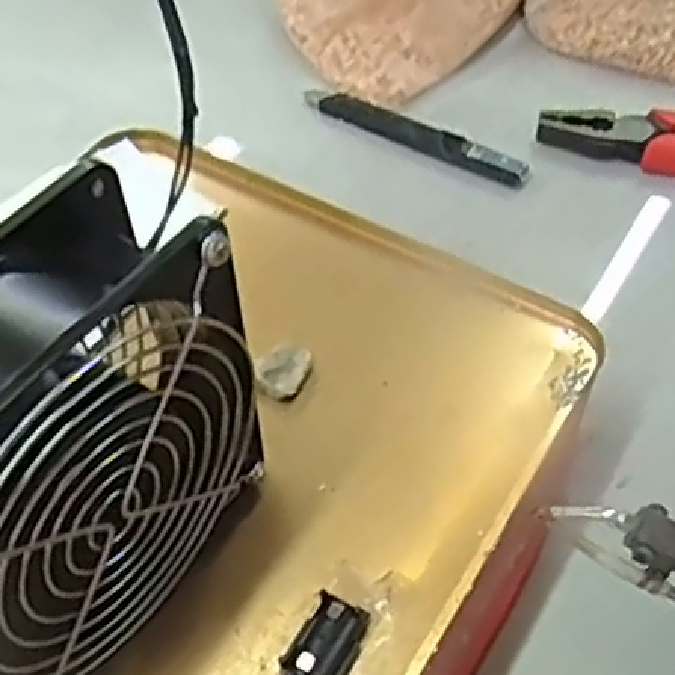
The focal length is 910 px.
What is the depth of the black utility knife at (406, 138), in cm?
50.1
